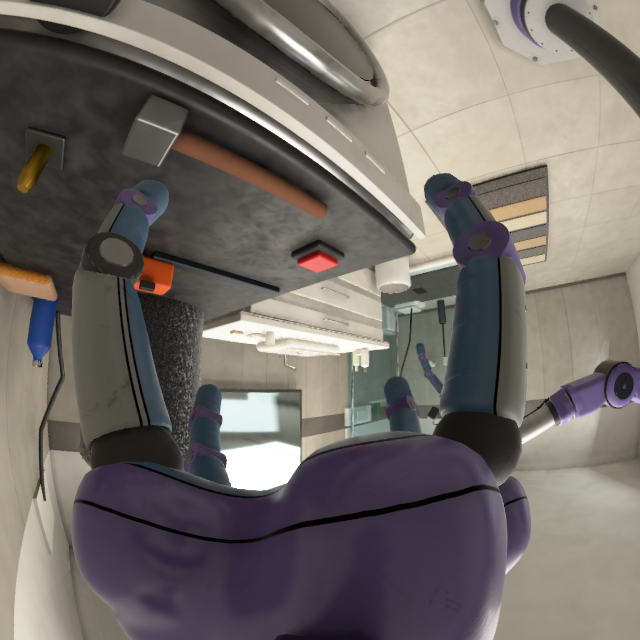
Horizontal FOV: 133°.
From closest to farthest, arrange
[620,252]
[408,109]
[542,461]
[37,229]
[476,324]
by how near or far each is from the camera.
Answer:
[476,324], [37,229], [408,109], [620,252], [542,461]

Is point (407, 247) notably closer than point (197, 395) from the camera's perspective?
No

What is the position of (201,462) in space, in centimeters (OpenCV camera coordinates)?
(-6.8, 8.2, 13.4)

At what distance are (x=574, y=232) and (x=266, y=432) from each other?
356.6cm

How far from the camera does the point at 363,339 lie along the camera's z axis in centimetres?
238.3

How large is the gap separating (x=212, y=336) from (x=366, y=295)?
1460 mm

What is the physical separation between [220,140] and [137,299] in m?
0.243

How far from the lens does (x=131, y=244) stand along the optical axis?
7.5 cm

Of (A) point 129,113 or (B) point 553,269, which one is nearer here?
(A) point 129,113

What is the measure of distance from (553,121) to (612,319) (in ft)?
11.330

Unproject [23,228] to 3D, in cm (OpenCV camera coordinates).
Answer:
(-55.9, -17.2, 27.9)

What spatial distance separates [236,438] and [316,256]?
229.7 cm

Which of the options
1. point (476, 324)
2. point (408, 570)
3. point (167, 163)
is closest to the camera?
point (408, 570)

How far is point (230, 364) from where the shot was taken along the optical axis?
2521 mm

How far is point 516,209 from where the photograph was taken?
1.555m

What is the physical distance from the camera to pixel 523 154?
1080 millimetres

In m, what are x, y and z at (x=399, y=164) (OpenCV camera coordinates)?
(0.164, -0.321, 0.491)

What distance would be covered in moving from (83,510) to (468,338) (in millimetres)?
89

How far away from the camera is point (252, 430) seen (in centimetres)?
241.1

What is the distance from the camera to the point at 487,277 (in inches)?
2.63

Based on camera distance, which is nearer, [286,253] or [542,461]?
[286,253]

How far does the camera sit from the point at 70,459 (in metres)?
1.261

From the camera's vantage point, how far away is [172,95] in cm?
16.2
